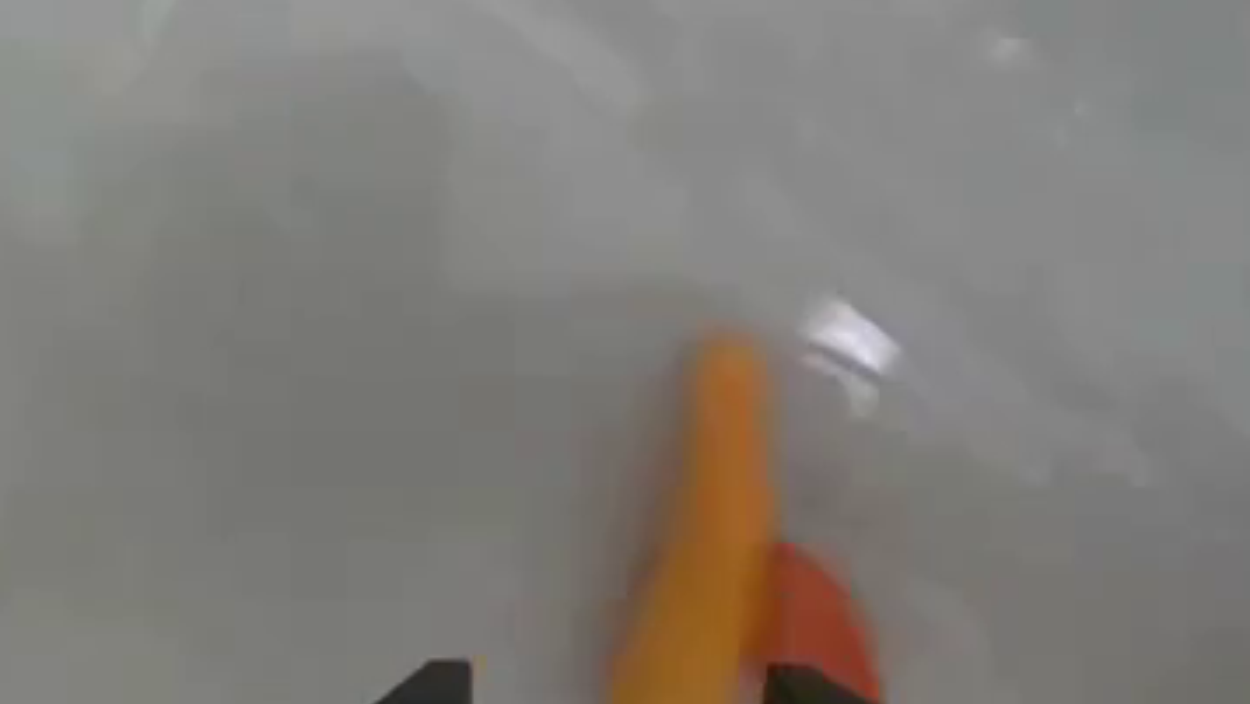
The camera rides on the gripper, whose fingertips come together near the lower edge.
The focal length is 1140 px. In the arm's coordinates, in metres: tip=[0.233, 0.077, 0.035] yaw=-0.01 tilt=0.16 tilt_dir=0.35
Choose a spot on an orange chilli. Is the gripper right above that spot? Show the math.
Orange chilli: at (684, 593)
Going straight down, the gripper lands at: (548, 539)
Gap right in the picture ≈ 0.017 m
Gap up in the picture ≈ -0.006 m
Picture right, in the arm's axes = (cos(yaw), sin(yaw)) = (cos(-0.01), sin(-0.01)) = (1.000, -0.010)
Picture up, in the arm's axes = (-sin(yaw), cos(yaw)) = (0.010, 1.000)
Move = gap right × picture right + gap up × picture up = 0.017 × (1.000, -0.010) + (-0.006) × (0.010, 1.000) = (0.017, -0.006) m
Target = tip + move = (0.233, 0.077) + (0.017, -0.006) = (0.250, 0.071) m
Length of the move = √(0.017² + (-0.006)²) = 0.018 m
Lined up (within 0.02 m)? 0.018 < 0.02, so yes
